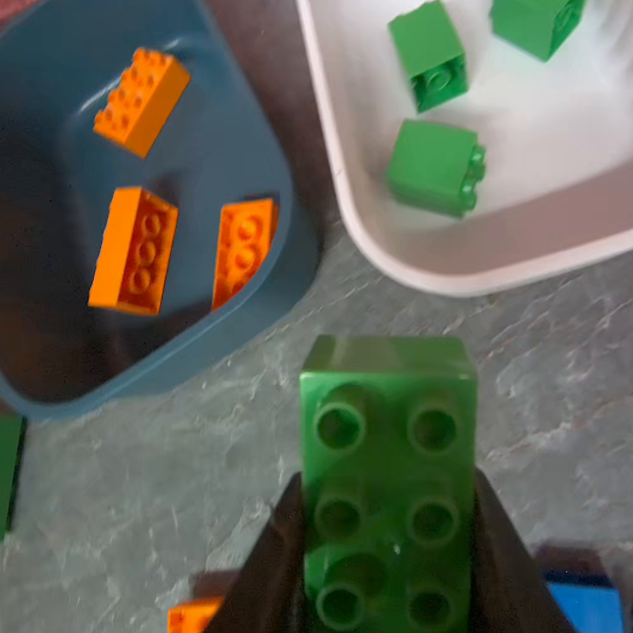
<question>If a push sent the orange brick at pixel (x=139, y=234) sliding toward the long green lego at pixel (x=387, y=390), which direction would it head from the camera's viewpoint, right or left?</question>
<answer>Right</answer>
<question>Rotate the picture so its left edge becomes the top. Is the long green lego at pixel (x=387, y=390) now above or below the orange brick at pixel (x=139, y=234)?</question>
<answer>Below</answer>
